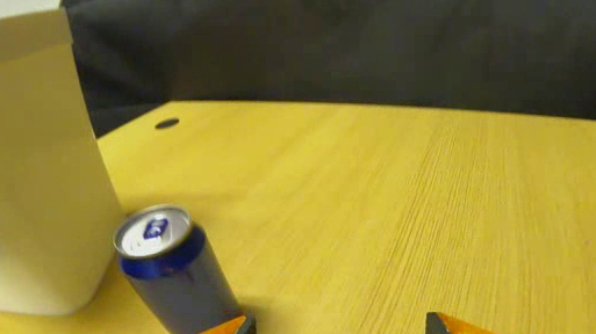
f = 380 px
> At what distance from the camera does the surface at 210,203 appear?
428 mm.
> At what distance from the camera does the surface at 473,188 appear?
390 mm.
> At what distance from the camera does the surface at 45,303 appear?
257 mm.
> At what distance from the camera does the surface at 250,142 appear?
581 mm.
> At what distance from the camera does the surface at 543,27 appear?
518 mm.
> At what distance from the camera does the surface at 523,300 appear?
236 mm.
